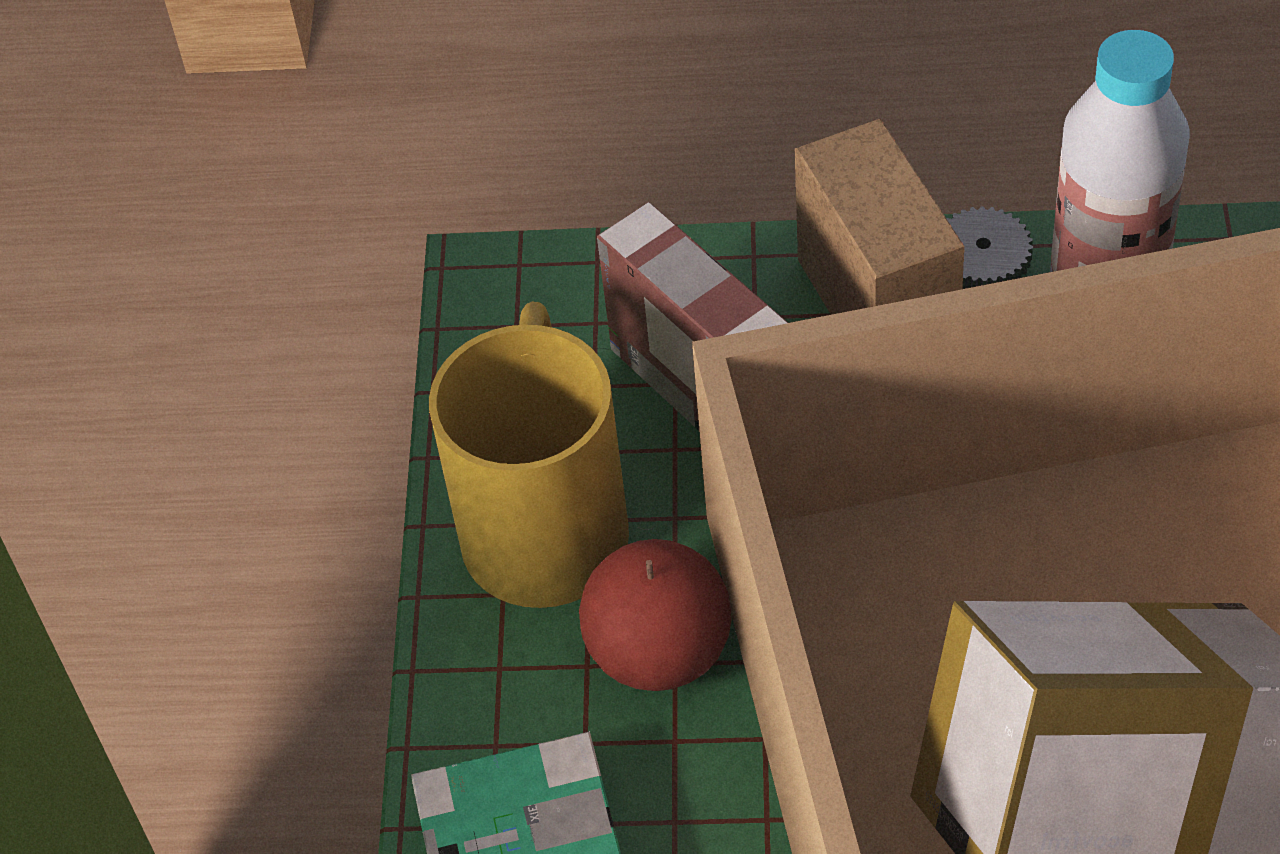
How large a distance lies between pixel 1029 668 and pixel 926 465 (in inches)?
8.83

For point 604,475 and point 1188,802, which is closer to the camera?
point 1188,802

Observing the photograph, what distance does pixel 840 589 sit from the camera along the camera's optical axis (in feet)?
3.399

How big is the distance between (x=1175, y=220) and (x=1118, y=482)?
0.116m

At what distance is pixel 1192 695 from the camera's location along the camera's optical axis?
0.839m

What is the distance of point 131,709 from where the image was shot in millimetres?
1898

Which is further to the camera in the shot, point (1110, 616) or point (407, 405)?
point (407, 405)

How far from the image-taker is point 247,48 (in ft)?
7.432

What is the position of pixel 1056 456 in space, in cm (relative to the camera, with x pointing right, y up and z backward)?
(17.5, -1.2, -106.0)

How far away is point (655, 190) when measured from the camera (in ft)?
7.128

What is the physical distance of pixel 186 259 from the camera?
2163 mm

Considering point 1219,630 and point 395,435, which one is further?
point 395,435

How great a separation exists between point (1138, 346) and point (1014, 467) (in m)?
0.083

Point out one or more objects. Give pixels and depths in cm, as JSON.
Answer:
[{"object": "bottle", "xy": [1121, 157], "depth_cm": 102.7}, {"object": "gear", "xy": [992, 246], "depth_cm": 113.3}]

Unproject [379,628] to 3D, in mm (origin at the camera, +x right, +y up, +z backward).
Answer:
(-199, -154, -1925)

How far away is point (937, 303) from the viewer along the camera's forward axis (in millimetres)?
972

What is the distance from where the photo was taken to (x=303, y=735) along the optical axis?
1874 mm

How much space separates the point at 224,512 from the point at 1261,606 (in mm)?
1142
